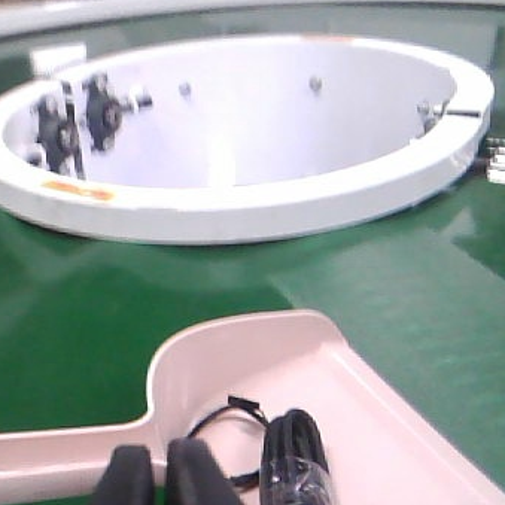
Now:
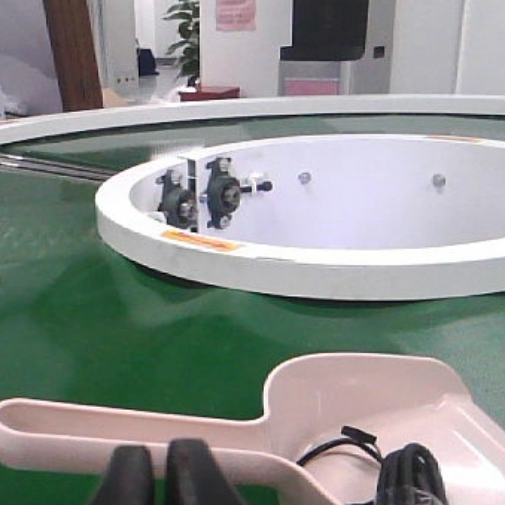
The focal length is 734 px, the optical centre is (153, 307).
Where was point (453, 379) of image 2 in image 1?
[330, 328]
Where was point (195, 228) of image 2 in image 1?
[78, 156]
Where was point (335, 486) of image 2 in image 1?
[227, 453]
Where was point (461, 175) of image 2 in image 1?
[336, 78]
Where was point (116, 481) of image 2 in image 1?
on the gripper
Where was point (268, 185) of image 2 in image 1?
[149, 101]
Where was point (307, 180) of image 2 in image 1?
[188, 92]
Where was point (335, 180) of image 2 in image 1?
[216, 91]
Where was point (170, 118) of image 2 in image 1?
[41, 25]
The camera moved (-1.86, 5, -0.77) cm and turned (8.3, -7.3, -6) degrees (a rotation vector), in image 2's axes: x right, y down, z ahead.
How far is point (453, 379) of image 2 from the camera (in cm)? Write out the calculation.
In image 1: (330, 328)
Lens distortion: small
Corrected for the turn = (330, 328) rotated by (-8.3, 7.3, 6) degrees = (427, 463)
Parallax in y = 463 - 379 = 84 px
Pixels from centre = 463 - 307 = 156 px
Depth = (focal length · move down - pixels from centre · move ahead) / parallax = (734 · 5 - 156 · (-0.77)) / 84 = (3670 - (-120.12)) / 84 = 3790.12 / 84 = 45.1 cm
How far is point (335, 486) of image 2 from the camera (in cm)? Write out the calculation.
In image 1: (227, 453)
Lens distortion: small
Corrected for the turn = (227, 453) rotated by (-8.3, 7.3, 6) degrees = (306, 584)
Parallax in y = 584 - 486 = 98 px
Pixels from centre = 584 - 307 = 277 px
Depth = (focal length · move down - pixels from centre · move ahead) / parallax = (734 · 5 - 277 · (-0.77)) / 98 = (3670 - (-213.29)) / 98 = 3883.29 / 98 = 39.6 cm
